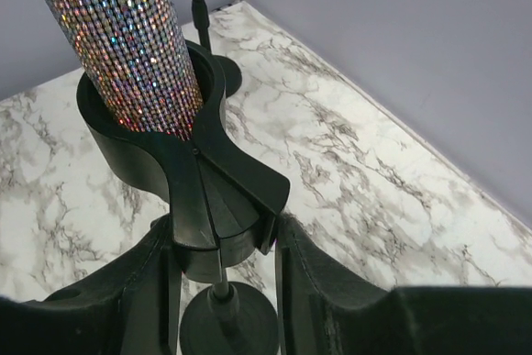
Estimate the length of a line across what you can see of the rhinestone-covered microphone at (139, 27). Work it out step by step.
True size ≈ 3.5 cm
Opposite edges: (80, 61), (174, 8)
Apparent size = √((174 - 80)² + (61 - 8)²) = 108 px
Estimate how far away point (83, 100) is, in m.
0.136
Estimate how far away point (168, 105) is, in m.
0.126
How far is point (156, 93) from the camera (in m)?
0.122
